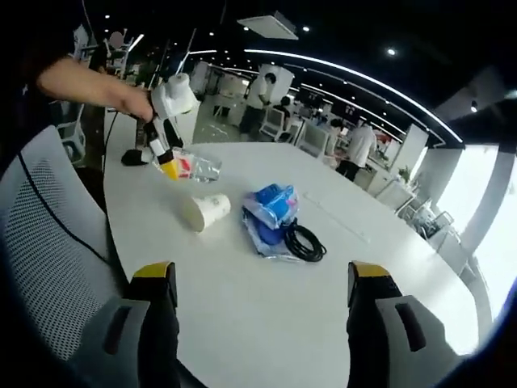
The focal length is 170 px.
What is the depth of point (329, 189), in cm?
74.5
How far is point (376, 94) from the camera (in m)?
3.533
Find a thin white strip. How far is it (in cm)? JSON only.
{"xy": [289, 54], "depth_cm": 352.9}
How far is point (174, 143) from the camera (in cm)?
32.7
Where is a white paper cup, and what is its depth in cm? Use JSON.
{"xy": [202, 212], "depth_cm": 28.4}
